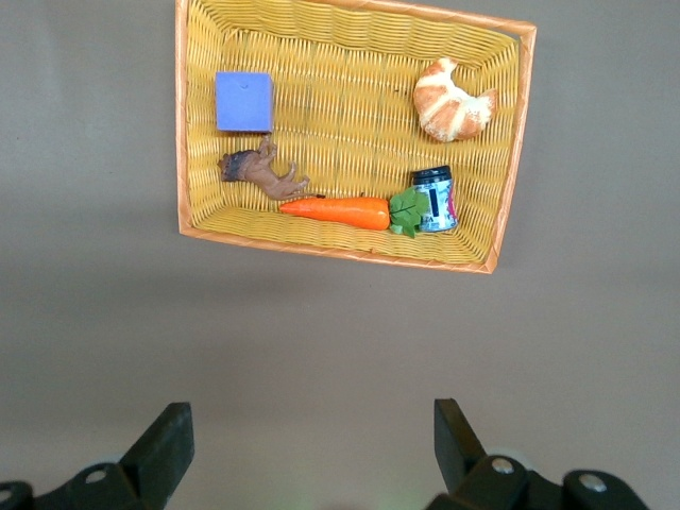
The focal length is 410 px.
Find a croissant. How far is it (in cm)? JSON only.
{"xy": [452, 116], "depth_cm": 48.0}
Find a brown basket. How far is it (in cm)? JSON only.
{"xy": [345, 61], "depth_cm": 51.1}
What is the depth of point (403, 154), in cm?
53.9
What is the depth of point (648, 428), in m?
0.633
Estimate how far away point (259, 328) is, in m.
0.588
